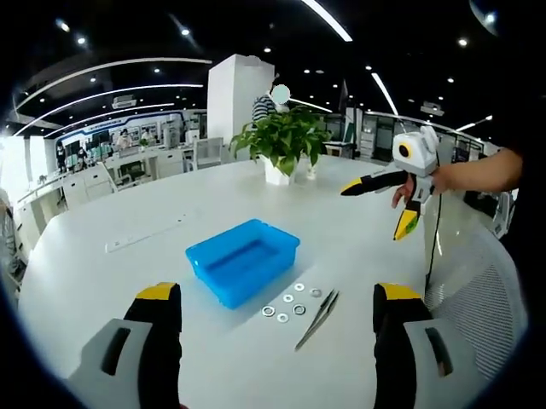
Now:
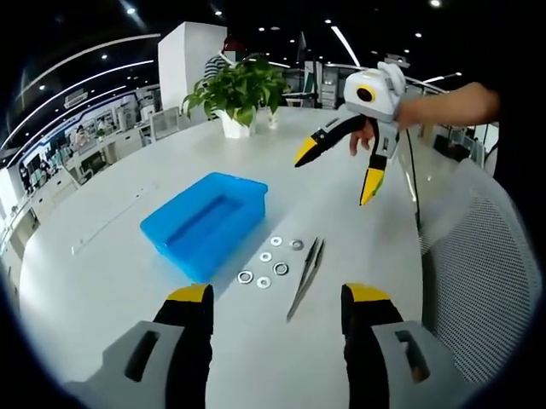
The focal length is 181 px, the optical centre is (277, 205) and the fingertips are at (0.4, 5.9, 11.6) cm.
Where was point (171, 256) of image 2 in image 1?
[209, 282]
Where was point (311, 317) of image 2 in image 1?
[318, 350]
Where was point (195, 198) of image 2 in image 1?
[236, 238]
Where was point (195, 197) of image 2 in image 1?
[236, 237]
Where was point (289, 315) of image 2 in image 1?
[298, 346]
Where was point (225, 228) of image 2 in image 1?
[259, 269]
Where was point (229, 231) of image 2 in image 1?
[262, 272]
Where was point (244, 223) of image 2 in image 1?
[275, 268]
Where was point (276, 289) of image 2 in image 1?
[292, 325]
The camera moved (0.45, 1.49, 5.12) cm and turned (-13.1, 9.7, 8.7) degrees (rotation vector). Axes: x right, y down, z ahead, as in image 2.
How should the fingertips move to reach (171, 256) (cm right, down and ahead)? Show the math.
Same point in image 1: (209, 282)
Lens distortion: too large to triangulate
Estimated depth ≈ 16.2 cm
Right of the camera ≈ -11.1 cm
Down from the camera ≈ 5.4 cm
Offset = (right, down, depth) − fingertips = (-11.1, 5.4, 16.2) − (0.4, 5.9, 11.6) = (-11.5, -0.5, 4.6) cm
Would closing now pinch that exact spot? no
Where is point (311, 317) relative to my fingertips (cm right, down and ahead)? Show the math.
Same point in image 1: (318, 350)
Lens distortion: too large to triangulate
Estimated depth ≈ 15.9 cm
Right of the camera ≈ 3.6 cm
Down from the camera ≈ 11.6 cm
Offset = (right, down, depth) − fingertips = (3.6, 11.6, 15.9) − (0.4, 5.9, 11.6) = (3.2, 5.7, 4.3) cm
Would closing now pinch that exact spot? no
